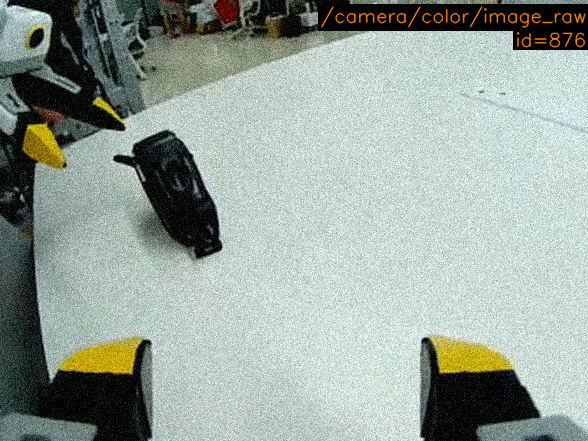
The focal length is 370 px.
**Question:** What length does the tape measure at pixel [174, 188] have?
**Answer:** ~11.3 centimetres

